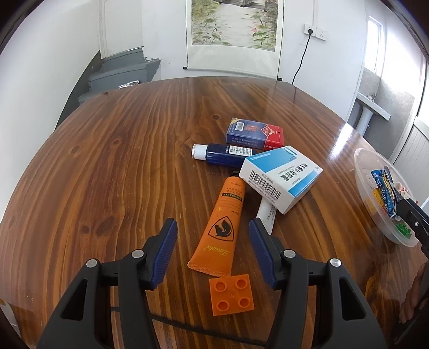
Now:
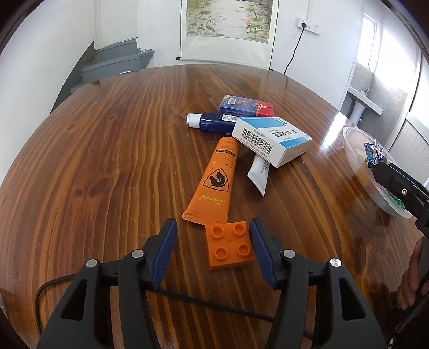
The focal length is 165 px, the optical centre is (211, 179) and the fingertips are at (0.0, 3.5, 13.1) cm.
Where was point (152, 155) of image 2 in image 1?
[156, 192]
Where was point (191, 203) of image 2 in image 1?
[195, 252]
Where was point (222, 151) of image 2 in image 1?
[229, 195]
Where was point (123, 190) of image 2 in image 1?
[129, 231]
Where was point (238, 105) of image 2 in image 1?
[246, 132]
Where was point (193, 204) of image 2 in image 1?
[198, 254]
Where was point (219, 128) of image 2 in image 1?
[226, 161]
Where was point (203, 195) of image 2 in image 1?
[208, 245]
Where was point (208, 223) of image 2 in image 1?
[212, 273]
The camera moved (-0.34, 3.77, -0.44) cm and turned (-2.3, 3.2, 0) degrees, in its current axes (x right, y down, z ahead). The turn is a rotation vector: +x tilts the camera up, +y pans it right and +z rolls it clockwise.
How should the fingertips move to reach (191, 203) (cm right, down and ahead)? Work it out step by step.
Same point in image 1: (195, 252)
Lens distortion: too large to triangulate
Depth ≈ 13.9 cm
Right of the camera = (x - centre x) × depth / focal length = (191 - 211) × 13.9 / 165 = -1.7 cm
Down from the camera = (y - centre y) × depth / focal length = (203 - 179) × 13.9 / 165 = 2.0 cm
Offset = (right, down, depth) - fingertips = (-1.7, 2.0, 13.9) - (0.0, 3.5, 13.1) = (-1.7, -1.5, 0.8) cm
Between the fingers? maybe
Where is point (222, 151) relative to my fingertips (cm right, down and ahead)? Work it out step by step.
Same point in image 1: (229, 195)
Lens distortion: small
Corrected for the turn = (229, 195) rotated by (2.3, -3.2, 0) degrees = (220, 188)
Parallax in y = 188 - 151 = 37 px
Pixels from centre = 188 - 179 = 9 px
Depth = (focal length × move down - pixels from centre × move ahead) / parallax = (165 × 3.77 - 9 × (-0.44)) / 37 = (622.05 - (-3.96)) / 37 = 626.01 / 37 = 16.9 cm
Right of the camera = (x - centre x) × depth / focal length = (222 - 211) × 16.9 / 165 = 1.1 cm
Down from the camera = (y - centre y) × depth / focal length = (151 - 179) × 16.9 / 165 = -2.9 cm
Offset = (right, down, depth) - fingertips = (1.1, -2.9, 16.9) - (0.0, 3.5, 13.1) = (1.1, -6.4, 3.8) cm
Between the fingers? no
